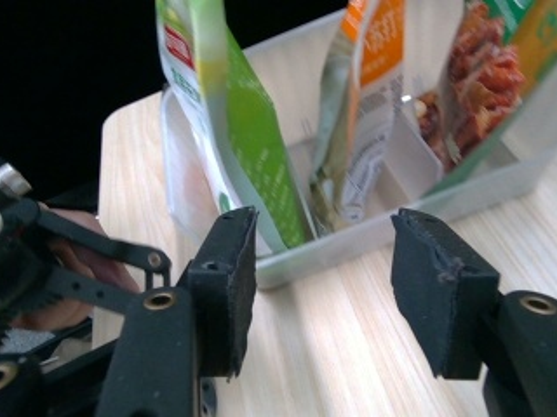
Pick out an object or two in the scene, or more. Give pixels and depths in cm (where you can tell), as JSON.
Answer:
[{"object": "green bag", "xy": [251, 131], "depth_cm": 21.3}, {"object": "clear plastic tray", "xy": [373, 228]}]

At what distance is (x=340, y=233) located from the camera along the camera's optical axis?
0.703 feet

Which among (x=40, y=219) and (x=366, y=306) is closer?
(x=40, y=219)

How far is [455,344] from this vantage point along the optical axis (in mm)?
73

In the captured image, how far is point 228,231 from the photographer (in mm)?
87

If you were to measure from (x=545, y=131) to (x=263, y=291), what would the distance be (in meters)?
0.21

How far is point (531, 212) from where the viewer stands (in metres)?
0.24

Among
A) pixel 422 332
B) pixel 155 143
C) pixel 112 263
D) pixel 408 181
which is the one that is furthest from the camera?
pixel 155 143

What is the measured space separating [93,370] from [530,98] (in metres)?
0.19

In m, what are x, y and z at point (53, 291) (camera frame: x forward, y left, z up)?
(0.155, 0.091, -0.034)

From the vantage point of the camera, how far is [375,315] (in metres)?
0.23

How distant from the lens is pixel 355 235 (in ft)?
0.73

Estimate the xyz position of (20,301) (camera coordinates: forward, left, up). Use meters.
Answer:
(0.155, 0.105, -0.038)

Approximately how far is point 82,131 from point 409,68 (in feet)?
2.99

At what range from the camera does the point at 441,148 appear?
0.25 meters

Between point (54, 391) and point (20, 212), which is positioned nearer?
point (54, 391)

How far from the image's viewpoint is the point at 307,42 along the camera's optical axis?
0.28m

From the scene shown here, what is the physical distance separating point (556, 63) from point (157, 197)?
305 mm
